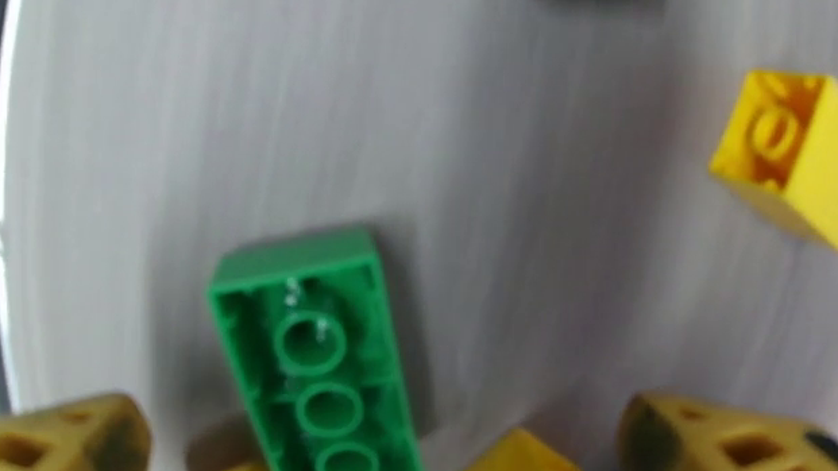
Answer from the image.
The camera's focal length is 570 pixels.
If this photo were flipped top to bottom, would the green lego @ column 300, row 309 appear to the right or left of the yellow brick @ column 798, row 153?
left

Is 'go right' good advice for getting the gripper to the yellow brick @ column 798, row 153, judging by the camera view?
yes

